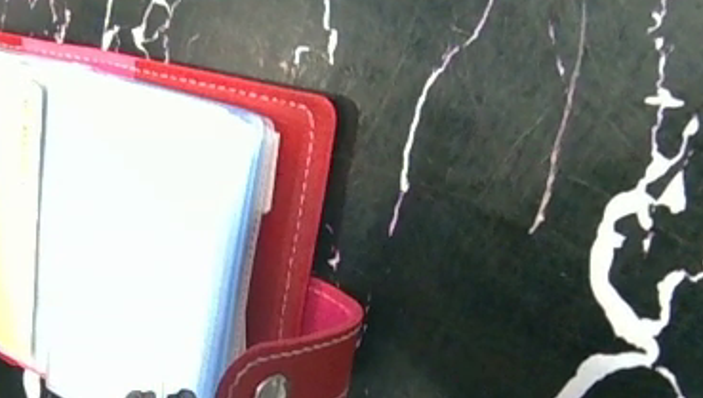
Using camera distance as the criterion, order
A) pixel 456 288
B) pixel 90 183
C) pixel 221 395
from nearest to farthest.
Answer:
pixel 221 395 → pixel 456 288 → pixel 90 183

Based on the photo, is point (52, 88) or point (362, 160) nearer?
point (362, 160)

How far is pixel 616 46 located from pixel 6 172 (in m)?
0.161

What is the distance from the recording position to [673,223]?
15.8cm

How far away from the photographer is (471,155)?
17.4 centimetres

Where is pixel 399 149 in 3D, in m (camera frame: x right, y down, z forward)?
(0.009, -0.010, 0.181)

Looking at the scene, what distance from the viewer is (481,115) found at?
172mm

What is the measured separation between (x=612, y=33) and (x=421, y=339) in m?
0.070

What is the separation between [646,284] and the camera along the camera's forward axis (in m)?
0.161

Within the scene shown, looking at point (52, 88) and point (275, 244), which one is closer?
point (275, 244)

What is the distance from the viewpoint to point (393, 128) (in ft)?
0.594

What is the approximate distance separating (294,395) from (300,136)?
2.19 inches

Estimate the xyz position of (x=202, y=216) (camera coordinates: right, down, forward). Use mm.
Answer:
(-35, 4, 195)

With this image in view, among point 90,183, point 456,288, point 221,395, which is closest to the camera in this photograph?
point 221,395

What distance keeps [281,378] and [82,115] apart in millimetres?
92

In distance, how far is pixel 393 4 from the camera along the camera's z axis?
0.582 ft

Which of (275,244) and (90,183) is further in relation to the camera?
(90,183)

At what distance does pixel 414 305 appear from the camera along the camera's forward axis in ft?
0.603

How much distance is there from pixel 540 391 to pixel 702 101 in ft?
0.198

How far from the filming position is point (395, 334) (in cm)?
18.7

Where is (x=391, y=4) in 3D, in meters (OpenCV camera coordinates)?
(0.007, -0.039, 0.178)

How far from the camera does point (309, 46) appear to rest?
0.617 feet
